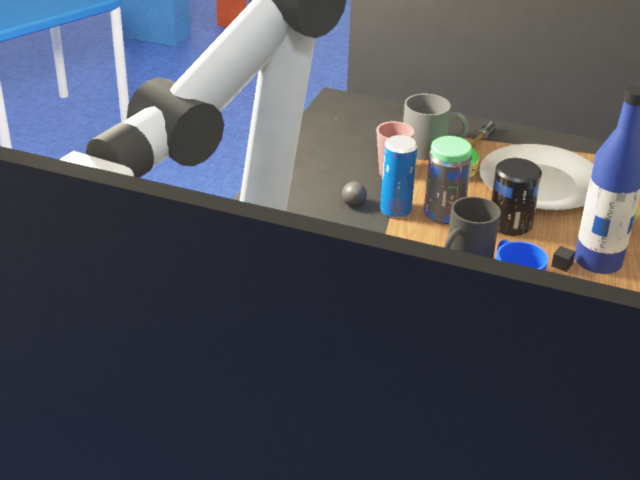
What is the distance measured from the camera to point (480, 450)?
89.4 cm

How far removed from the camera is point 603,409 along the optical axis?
82.2 cm

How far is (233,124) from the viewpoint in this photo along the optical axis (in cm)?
321.9

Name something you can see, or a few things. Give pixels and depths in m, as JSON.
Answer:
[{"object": "ball", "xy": [354, 194], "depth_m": 1.727}, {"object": "block", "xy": [563, 258], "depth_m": 1.609}]

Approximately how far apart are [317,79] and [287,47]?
229.3cm

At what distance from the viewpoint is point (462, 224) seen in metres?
1.545

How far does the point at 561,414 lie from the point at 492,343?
85 mm

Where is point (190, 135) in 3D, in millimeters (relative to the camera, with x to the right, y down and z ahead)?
(-152, -123, 1213)

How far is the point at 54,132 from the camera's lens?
3.151 meters

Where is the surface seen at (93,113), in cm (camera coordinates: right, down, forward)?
(-71.5, -39.9, 325.4)

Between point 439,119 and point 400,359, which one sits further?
point 439,119

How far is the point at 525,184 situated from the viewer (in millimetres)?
1635

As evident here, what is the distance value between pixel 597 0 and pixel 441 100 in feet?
1.322

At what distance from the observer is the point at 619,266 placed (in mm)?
1621

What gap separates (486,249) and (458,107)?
2.448ft

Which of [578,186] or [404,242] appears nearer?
[404,242]

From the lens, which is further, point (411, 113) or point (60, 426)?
point (411, 113)

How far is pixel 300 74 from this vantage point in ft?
4.058
